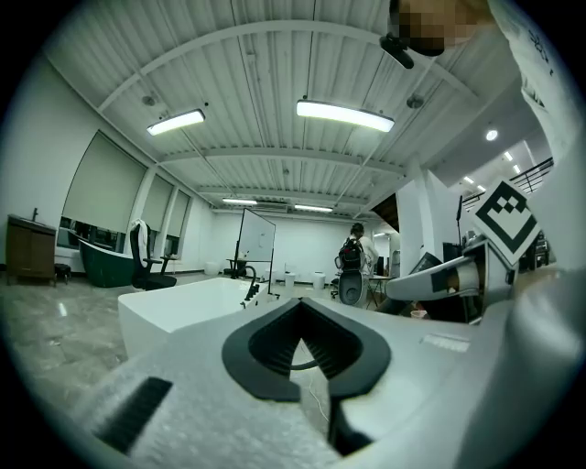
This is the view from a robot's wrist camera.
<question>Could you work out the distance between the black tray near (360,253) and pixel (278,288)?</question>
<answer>I don't see any black tray in this image.</answer>
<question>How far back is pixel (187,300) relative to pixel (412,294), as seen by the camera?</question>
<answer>about 0.97 m</answer>
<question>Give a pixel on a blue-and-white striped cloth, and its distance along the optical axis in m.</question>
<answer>I'd need a view that shows the blue-and-white striped cloth, and this one doesn't.</answer>
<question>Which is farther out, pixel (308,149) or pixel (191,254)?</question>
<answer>pixel (191,254)</answer>
